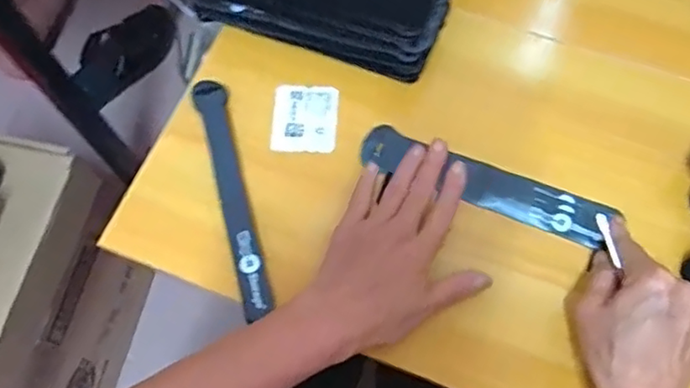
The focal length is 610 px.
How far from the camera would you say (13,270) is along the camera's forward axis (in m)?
0.597

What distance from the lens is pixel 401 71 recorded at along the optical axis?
467mm

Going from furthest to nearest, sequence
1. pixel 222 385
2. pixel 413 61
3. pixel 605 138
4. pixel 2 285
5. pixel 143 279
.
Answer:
1. pixel 143 279
2. pixel 2 285
3. pixel 605 138
4. pixel 413 61
5. pixel 222 385

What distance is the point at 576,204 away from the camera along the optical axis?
451mm

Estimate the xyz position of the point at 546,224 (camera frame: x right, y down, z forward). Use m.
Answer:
(0.148, 0.023, 0.447)

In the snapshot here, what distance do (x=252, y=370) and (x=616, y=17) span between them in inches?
16.95

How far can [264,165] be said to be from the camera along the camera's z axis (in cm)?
47.2

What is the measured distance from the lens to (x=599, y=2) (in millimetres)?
540

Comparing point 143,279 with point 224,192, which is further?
point 143,279

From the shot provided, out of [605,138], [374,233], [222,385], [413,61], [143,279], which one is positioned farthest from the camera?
[143,279]

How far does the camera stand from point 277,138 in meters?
0.482

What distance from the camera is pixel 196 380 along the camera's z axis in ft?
1.091

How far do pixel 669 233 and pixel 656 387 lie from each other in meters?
0.166

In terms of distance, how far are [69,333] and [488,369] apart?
1.736 feet

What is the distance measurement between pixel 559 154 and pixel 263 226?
10.22 inches

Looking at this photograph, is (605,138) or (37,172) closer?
(605,138)

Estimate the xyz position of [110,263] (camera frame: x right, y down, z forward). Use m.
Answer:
(-0.311, 0.092, 0.808)

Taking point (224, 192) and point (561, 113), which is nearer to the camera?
point (224, 192)

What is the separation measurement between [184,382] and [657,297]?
0.278 metres

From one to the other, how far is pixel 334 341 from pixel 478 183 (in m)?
0.175

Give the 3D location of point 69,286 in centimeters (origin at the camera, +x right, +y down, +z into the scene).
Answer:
(-32.1, 10.8, 71.0)

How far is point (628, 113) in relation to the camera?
0.513 metres

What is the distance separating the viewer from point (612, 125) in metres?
0.515
